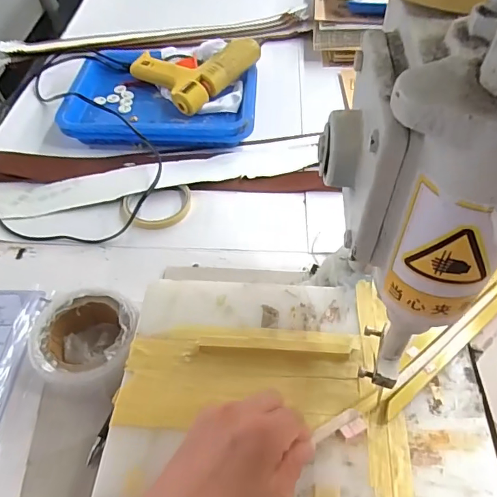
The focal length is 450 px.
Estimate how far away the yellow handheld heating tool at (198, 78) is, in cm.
74.1
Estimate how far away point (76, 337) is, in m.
0.428
